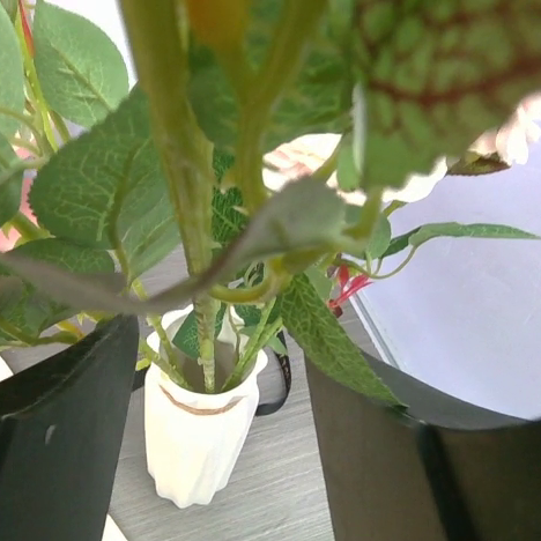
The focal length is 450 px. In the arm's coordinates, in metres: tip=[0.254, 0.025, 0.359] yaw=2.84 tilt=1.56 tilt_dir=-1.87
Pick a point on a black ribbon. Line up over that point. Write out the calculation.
Black ribbon: at (269, 409)
Spot straight below the gripper: (196, 534)
Error right in the picture ≈ 0.076 m
Error up in the picture ≈ 0.124 m
Picture right, in the arm's axes = (cos(yaw), sin(yaw)) = (cos(2.84), sin(2.84)) = (-0.955, 0.297)
Picture up, in the arm's axes = (-sin(yaw), cos(yaw)) = (-0.297, -0.955)
Move = error right · picture right + error up · picture up = 0.076 · (-0.955, 0.297) + 0.124 · (-0.297, -0.955) = (-0.109, -0.096) m
Target = tip + move = (0.254, 0.025) + (-0.109, -0.096) = (0.145, -0.071) m
Distance to move = √((-0.109)² + (-0.096)²) = 0.145 m
Lined up to begin with (within 0.02 m)? 0.145 ≥ 0.02, so no
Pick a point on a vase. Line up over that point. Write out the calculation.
Vase: at (195, 430)
Spot straight below the gripper: (196, 534)
Error right in the picture ≈ -0.005 m
Error up in the picture ≈ 0.024 m
Picture right, in the arm's axes = (cos(yaw), sin(yaw)) = (cos(2.84), sin(2.84)) = (-0.955, 0.297)
Picture up, in the arm's axes = (-sin(yaw), cos(yaw)) = (-0.297, -0.955)
Move = error right · picture right + error up · picture up = -0.005 · (-0.955, 0.297) + 0.024 · (-0.297, -0.955) = (-0.002, -0.024) m
Target = tip + move = (0.254, 0.025) + (-0.002, -0.024) = (0.252, 0.001) m
Distance to move = √((-0.002)² + (-0.024)²) = 0.024 m
Lined up to begin with (within 0.02 m)? 0.024 ≥ 0.02, so no
